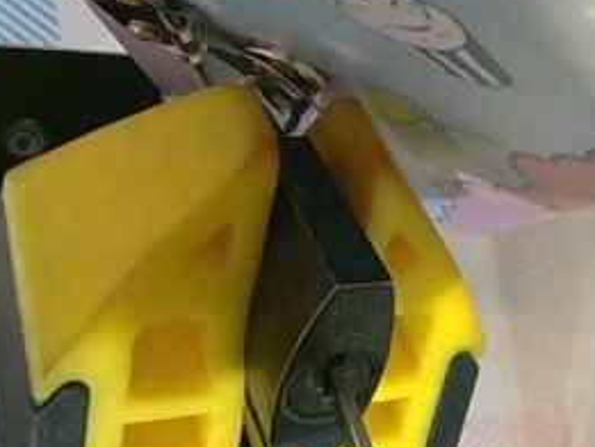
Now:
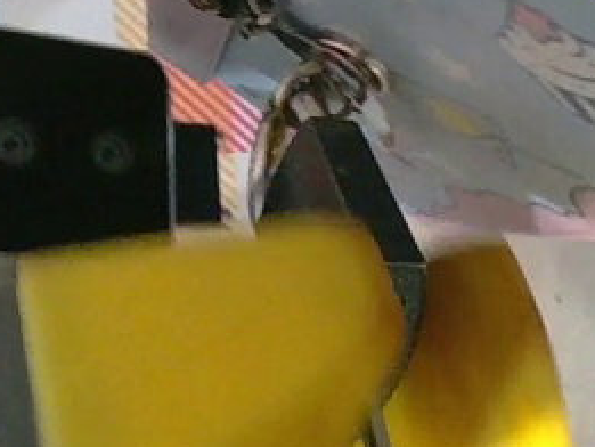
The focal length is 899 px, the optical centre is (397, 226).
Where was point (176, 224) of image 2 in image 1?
moved
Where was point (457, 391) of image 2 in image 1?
moved
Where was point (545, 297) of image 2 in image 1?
out of view
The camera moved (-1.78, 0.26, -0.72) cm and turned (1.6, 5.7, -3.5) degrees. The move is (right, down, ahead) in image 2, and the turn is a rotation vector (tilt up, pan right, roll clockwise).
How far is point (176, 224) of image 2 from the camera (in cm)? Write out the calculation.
Same point in image 1: it moved, so can't triangulate
Depth ≈ 17.7 cm
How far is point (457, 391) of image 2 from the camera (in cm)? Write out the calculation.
Same point in image 1: it moved, so can't triangulate
Depth ≈ 10.1 cm
